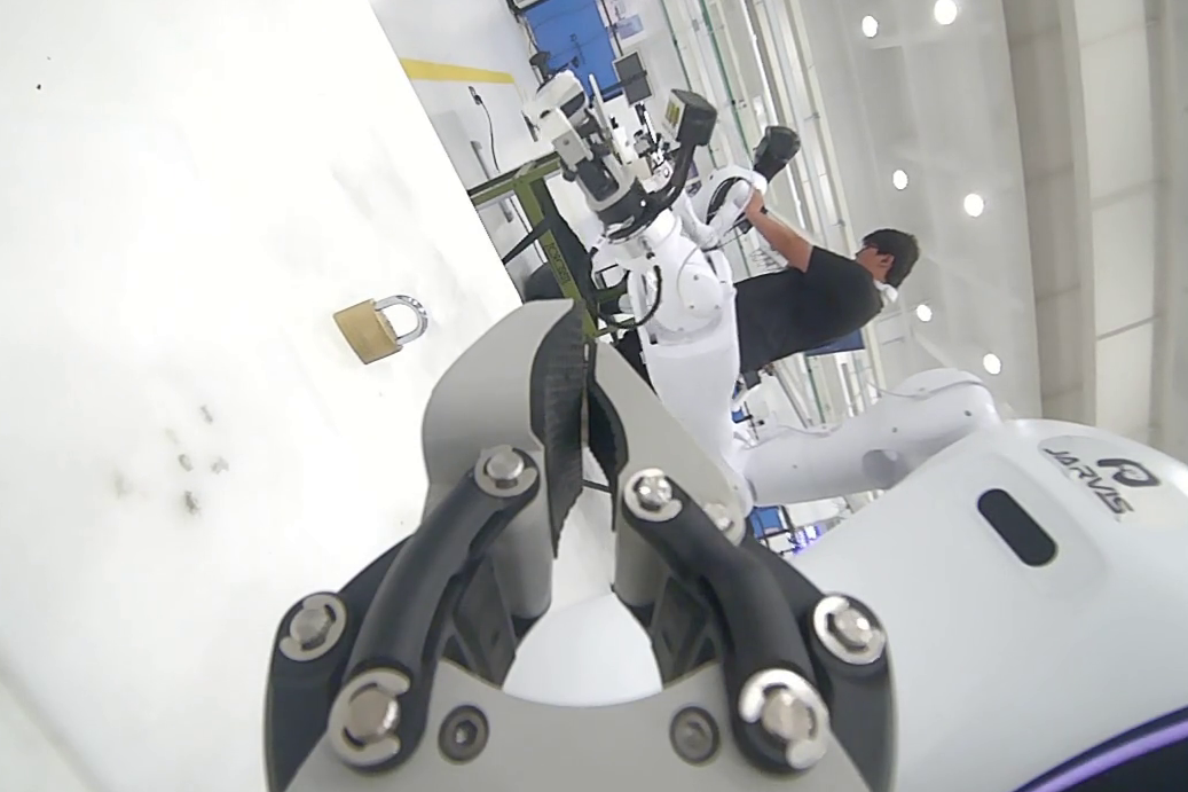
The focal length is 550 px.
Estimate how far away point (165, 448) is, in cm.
24.1
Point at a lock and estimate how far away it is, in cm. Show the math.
Pixel: (366, 324)
Opposite edges: (374, 301), (394, 353)
Span in pixels = √((394 - 374)² + (353 - 301)²) = 56 px
True span ≈ 4.2 cm
Distance = focal length · true span / span in pixels = 550 · 4.2 / 56 = 41.2 cm
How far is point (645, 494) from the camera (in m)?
0.087
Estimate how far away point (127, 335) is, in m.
0.242
